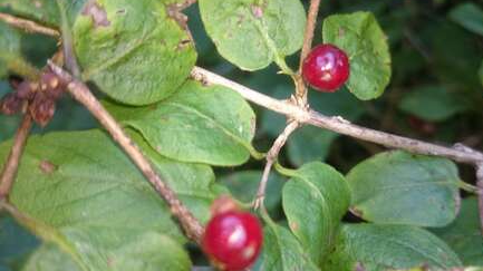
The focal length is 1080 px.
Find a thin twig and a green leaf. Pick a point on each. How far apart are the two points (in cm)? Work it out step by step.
Thin twig: at (345, 125), depth: about 18.2 cm
Green leaf: at (195, 125), depth: about 16.7 cm
Difference in the image plane: about 2.4 cm
Depth difference = 18.2 - 16.7 = 1.5 cm
Distance = sqrt(difference in the image plane^2 + depth difference^2) = sqrt(2.4^2 + 1.5^2) = 2.8 cm
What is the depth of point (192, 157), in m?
0.163
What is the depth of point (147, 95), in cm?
16.8
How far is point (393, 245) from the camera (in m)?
0.178
